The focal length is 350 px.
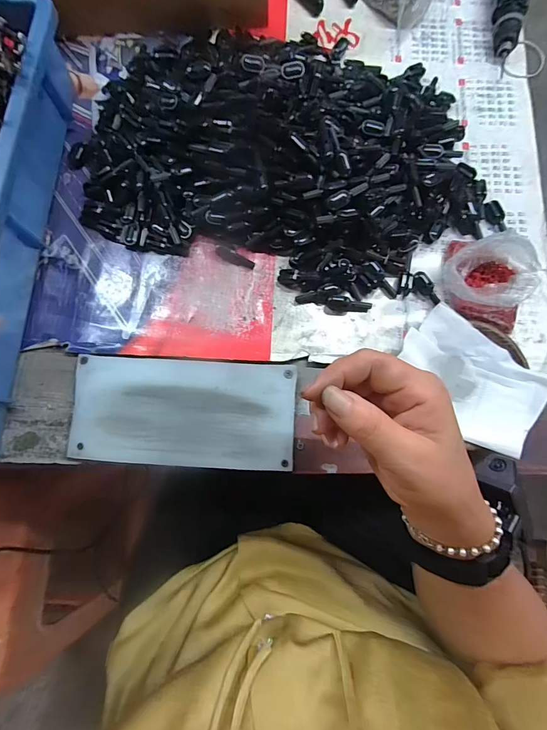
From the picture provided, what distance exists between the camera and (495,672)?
0.875 ft

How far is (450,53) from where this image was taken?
397 millimetres

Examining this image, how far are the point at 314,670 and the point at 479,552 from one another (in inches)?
5.36

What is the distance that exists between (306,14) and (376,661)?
2.076 ft

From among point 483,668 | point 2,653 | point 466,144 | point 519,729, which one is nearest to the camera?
point 519,729

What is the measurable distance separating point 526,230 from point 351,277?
0.191 meters

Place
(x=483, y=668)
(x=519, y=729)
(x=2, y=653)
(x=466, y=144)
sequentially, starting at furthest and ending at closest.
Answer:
(x=2, y=653) → (x=466, y=144) → (x=483, y=668) → (x=519, y=729)

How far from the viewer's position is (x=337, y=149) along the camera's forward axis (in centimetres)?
31.8

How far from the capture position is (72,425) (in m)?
0.316

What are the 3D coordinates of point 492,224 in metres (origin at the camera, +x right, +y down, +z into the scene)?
(0.225, -0.146, 0.358)

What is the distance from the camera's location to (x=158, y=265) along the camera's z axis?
1.151 feet

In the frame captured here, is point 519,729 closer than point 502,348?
Yes

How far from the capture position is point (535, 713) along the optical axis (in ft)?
0.751

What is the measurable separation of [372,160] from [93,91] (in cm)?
31.6

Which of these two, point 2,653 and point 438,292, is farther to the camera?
point 2,653

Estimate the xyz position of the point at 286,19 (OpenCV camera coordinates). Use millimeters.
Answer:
(15, -403, 401)

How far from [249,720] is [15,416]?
29.7 cm

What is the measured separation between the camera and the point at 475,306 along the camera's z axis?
0.323 meters

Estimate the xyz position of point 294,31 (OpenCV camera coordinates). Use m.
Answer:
(0.024, -0.386, 0.399)

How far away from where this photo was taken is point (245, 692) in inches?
9.23

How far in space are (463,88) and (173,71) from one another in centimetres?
31.9

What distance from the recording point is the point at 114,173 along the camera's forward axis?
0.344 m
